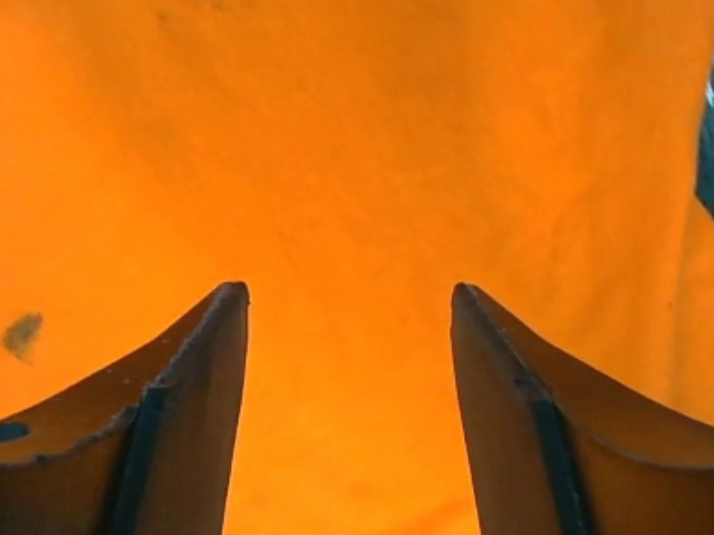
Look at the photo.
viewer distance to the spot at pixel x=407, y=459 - 0.292 m
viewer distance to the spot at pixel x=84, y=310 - 0.267 m
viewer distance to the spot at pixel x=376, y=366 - 0.275 m
